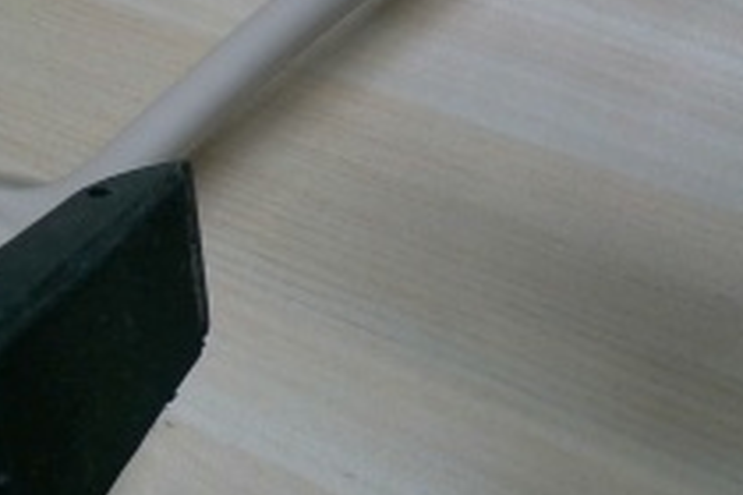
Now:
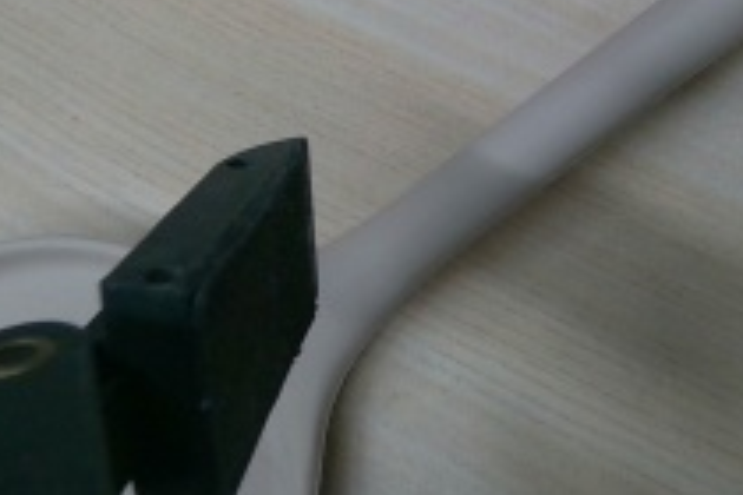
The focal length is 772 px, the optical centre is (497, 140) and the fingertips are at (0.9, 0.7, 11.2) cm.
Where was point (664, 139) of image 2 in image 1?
[375, 66]
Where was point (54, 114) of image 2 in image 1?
out of view
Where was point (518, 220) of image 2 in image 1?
[261, 136]
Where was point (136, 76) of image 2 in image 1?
out of view
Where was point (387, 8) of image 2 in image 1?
out of view
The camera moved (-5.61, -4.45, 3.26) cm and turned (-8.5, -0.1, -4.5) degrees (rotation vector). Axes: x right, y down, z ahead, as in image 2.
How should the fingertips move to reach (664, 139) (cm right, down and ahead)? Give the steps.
Same point in image 1: (375, 66)
Lens distortion: small
Corrected for the turn = (375, 66) rotated by (8.5, 0.1, 4.5) degrees = (384, -62)
Disparity in x = 384 - 664 = -280 px
Pixels from centre = 384 - 497 = -113 px
Depth = (focal length * move right - pixels from centre * move ahead) / disparity = (772 * (-5.61) - (-113) * 3.26) / (-280) = (-4330.92 - (-368.38)) / (-280) = -3962.54 / (-280) = 14.2 cm
Right of the camera = (x - centre x) * depth / focal length = (664 - 497) * 14.2 / 772 = 3.1 cm
Down from the camera = (y - centre y) * depth / focal length = (139 - 140) * 14.2 / 772 = 0.0 cm
Offset = (right, down, depth) - fingertips = (3.1, 0.0, 14.2) - (0.9, 0.7, 11.2) = (2.2, -0.7, 3.0) cm
Between the fingers? no
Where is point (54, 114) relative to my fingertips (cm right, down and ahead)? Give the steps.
Same point in image 1: out of view, so can't triangulate
Estimated depth ~ 15.5 cm
Right of the camera = (x - centre x) * depth / focal length = (54 - 497) * 15.5 / 772 = -8.9 cm
Down from the camera = (y - centre y) * depth / focal length = (114 - 140) * 15.5 / 772 = -0.5 cm
Offset = (right, down, depth) - fingertips = (-8.9, -0.5, 15.5) - (0.9, 0.7, 11.2) = (-9.8, -1.2, 4.3) cm
Between the fingers? no
